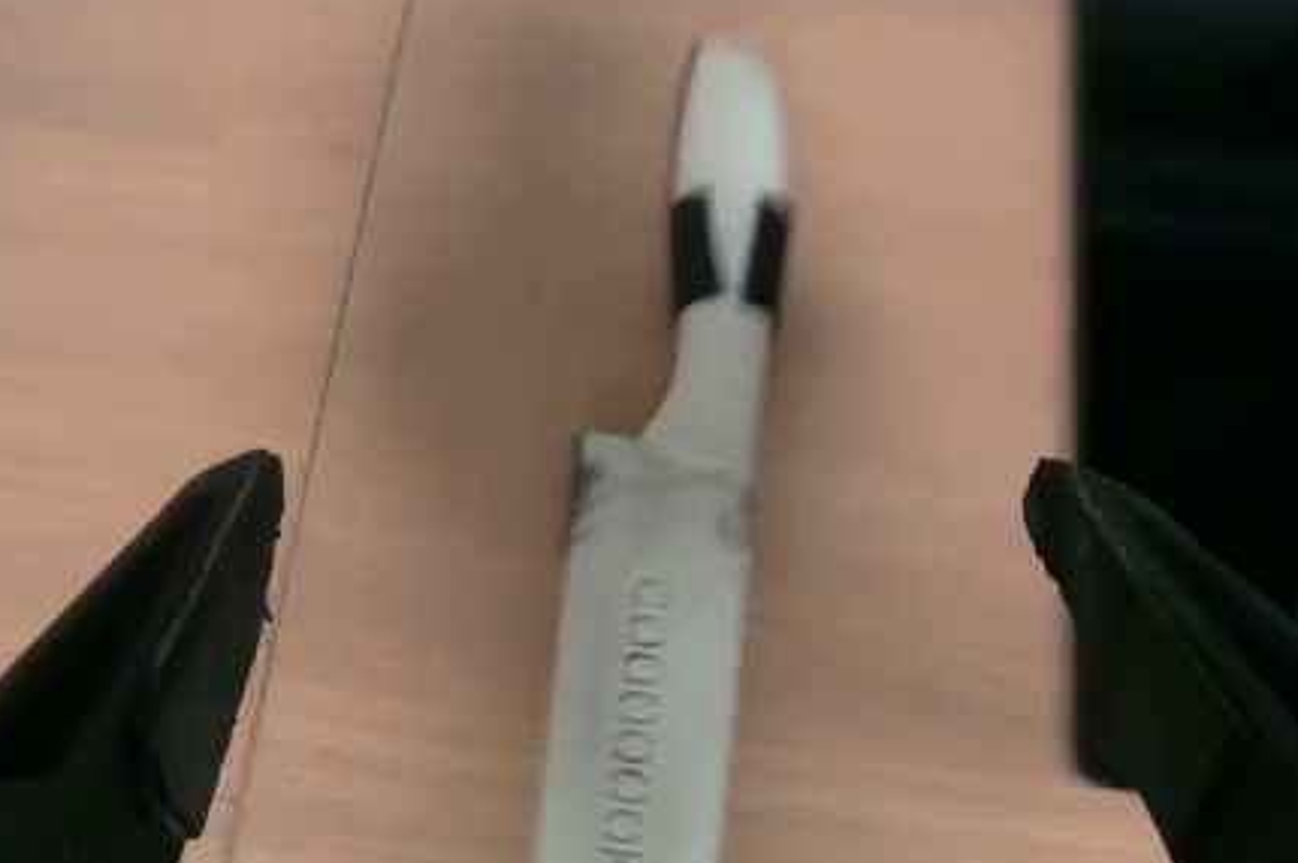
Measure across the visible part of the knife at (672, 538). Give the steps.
Physical size ≈ 4.6 cm
Endpoints: (571, 528), (748, 547)
Size in pixels = sqrt((748 - 571)^2 + (547 - 528)^2) = 178 px
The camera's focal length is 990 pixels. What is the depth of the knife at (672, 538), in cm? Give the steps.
Distance = focal length * physical size / size in pixels = 990 * 4.6 / 178 = 25.6 cm
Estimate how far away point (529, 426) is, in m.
0.273
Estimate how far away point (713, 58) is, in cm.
30.1
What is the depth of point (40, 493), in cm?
26.8
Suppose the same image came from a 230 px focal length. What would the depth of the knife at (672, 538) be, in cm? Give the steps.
Distance = focal length * physical size / size in pixels = 230 * 4.6 / 178 = 5.9 cm
